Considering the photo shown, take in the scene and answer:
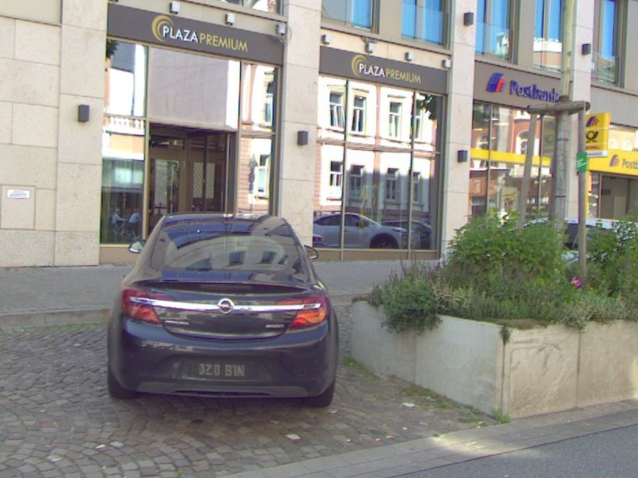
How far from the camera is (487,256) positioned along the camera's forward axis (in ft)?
23.3

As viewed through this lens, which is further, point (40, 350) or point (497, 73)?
point (497, 73)

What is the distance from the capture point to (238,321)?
4973 millimetres

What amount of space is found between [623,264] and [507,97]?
43.1 ft

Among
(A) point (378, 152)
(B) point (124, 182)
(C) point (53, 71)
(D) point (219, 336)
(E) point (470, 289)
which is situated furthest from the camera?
(A) point (378, 152)

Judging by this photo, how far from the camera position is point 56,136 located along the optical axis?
12353 mm

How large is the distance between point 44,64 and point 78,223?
278 cm

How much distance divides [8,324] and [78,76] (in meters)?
5.88

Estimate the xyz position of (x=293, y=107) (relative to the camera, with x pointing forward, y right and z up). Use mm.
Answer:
(15550, -583, 2722)

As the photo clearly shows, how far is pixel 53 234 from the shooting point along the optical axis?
489 inches

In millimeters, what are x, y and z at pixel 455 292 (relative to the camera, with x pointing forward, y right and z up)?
(6616, 1188, -450)

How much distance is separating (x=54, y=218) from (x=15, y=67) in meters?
2.59

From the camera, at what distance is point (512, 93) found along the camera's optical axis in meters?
20.1

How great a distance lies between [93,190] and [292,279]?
862 centimetres

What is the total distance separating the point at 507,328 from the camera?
6.14 meters

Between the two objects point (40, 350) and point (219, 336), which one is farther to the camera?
point (40, 350)

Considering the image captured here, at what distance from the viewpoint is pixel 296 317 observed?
5.17m

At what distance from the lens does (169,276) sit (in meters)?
5.00

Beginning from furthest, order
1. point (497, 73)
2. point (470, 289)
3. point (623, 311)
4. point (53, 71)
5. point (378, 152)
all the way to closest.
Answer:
1. point (378, 152)
2. point (497, 73)
3. point (53, 71)
4. point (623, 311)
5. point (470, 289)

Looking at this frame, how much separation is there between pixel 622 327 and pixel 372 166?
42161 millimetres

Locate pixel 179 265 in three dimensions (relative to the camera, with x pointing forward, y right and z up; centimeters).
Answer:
(504, -99, -18)

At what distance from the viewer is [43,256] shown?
40.6 feet

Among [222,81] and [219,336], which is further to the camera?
[222,81]
